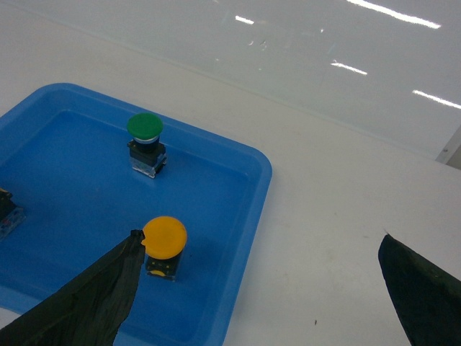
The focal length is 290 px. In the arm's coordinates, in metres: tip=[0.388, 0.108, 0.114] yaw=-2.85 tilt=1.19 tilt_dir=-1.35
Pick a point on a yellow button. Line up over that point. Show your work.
Yellow button: pixel (164, 236)
Spot straight below the gripper: (210, 338)
Gap right in the image ≈ -0.047 m
Gap up in the image ≈ 0.065 m
Image right, in the arm's axes = (cos(yaw), sin(yaw)) = (cos(-2.85), sin(-2.85)) = (-0.958, -0.287)
Image up, in the arm's axes = (-sin(yaw), cos(yaw)) = (0.287, -0.958)
Move = gap right * image right + gap up * image up = -0.047 * (-0.958, -0.287) + 0.065 * (0.287, -0.958) = (0.064, -0.049) m
New position = tip + move = (0.388, 0.108) + (0.064, -0.049) = (0.452, 0.059) m
Length of the move = sqrt(0.064^2 + (-0.049)^2) = 0.081 m
Already lined up (within 0.02 m)? 0.081 >= 0.02, so no
